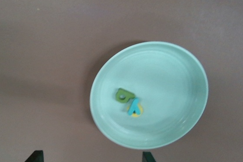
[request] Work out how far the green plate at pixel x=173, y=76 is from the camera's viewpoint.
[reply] 11.3 inches
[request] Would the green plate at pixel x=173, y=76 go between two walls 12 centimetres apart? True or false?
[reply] False
